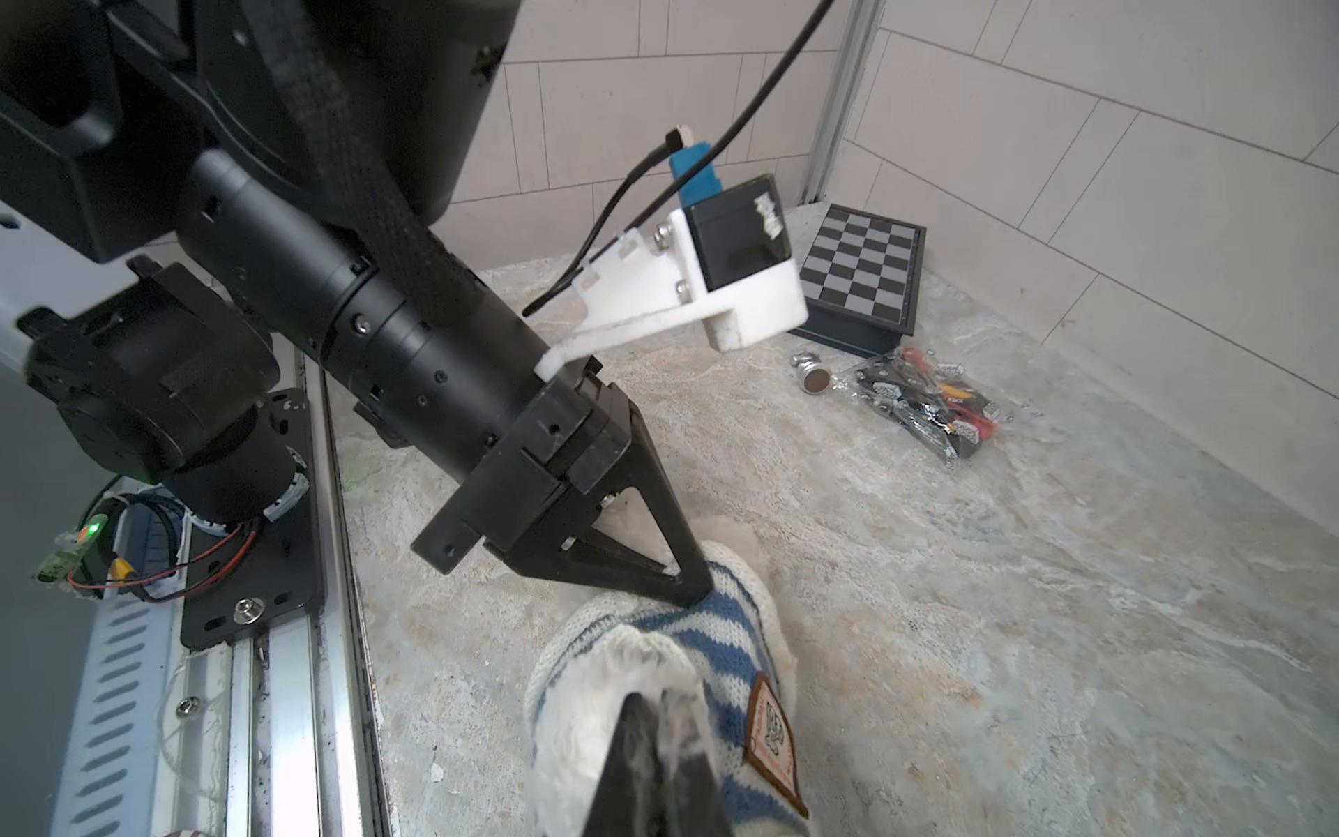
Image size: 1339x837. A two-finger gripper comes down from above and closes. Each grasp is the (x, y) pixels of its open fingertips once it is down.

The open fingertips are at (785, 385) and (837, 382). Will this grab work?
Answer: Yes

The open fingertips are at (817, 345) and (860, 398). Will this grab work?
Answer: No

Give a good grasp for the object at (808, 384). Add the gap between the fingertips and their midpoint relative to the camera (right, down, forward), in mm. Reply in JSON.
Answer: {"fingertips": [[776, 384], [838, 369]], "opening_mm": 72, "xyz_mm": [158, -66, 457]}

